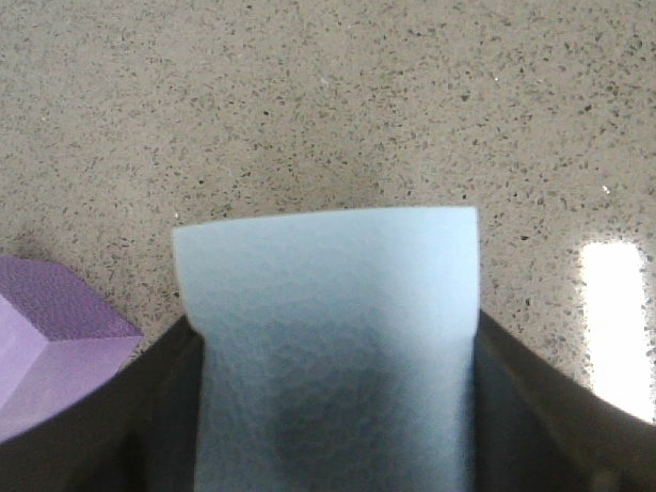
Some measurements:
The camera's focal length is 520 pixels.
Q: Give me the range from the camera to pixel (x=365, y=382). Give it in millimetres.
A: It's about 96 millimetres away.
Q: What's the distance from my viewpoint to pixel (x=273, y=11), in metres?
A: Roughly 0.26 metres.
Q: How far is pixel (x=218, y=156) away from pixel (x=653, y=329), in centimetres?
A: Around 20 centimetres.
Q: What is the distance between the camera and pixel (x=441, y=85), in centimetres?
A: Looks like 23 centimetres.
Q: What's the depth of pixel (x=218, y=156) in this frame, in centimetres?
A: Its depth is about 25 centimetres.
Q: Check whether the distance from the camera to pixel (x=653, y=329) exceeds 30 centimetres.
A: no
